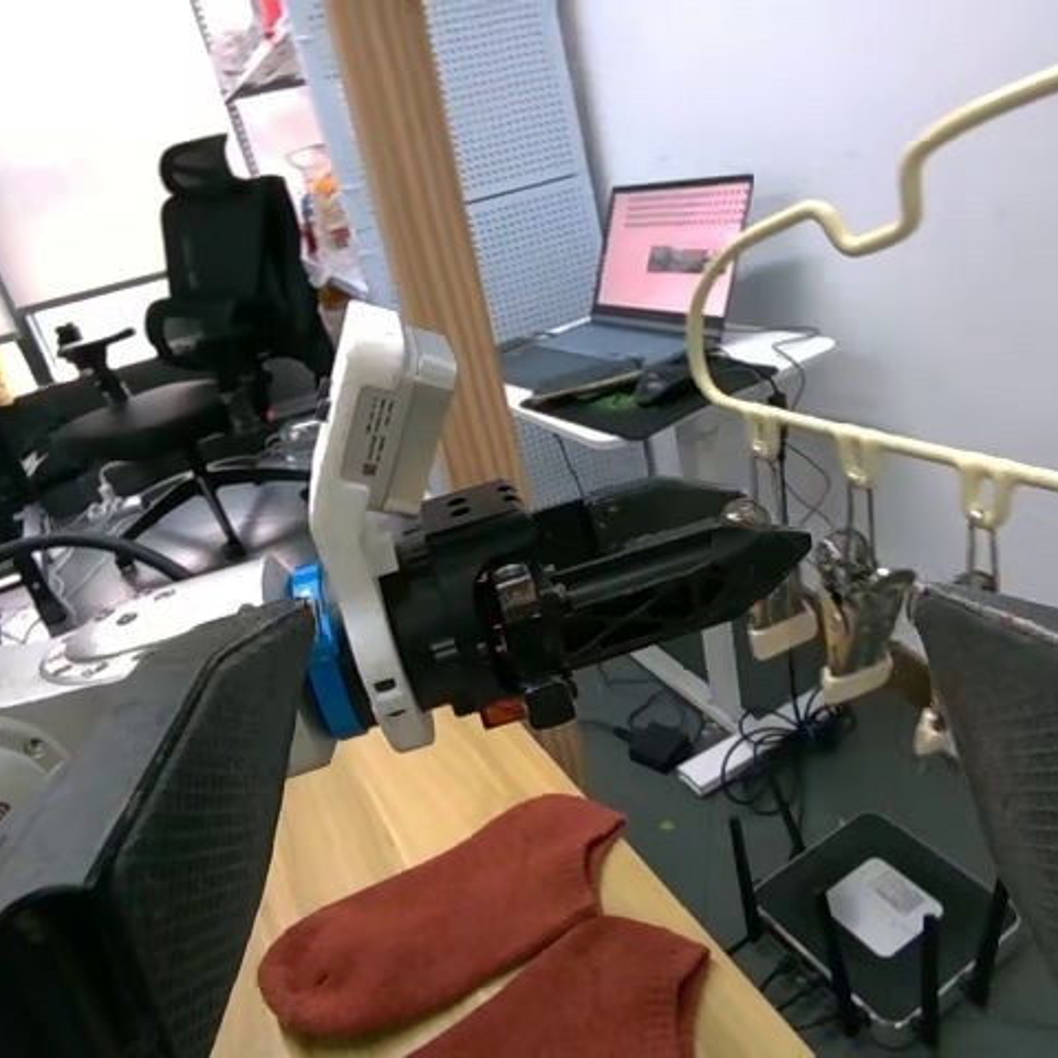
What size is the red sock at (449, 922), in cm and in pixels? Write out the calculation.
Real size ≈ 18.4 cm
Opposite edges: (276, 1014), (619, 833)
Size in pixels = √((619 - 276)² + (1014 - 833)²) = 388 px
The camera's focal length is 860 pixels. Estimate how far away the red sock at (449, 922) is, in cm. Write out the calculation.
Depth = focal length × real size / size in pixels = 860 × 18.4 / 388 = 40.8 cm
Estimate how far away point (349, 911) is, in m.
0.427
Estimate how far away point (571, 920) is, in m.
0.415
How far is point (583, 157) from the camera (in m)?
1.646
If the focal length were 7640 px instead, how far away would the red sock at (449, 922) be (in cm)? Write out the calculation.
Depth = focal length × real size / size in pixels = 7640 × 18.4 / 388 = 362.3 cm
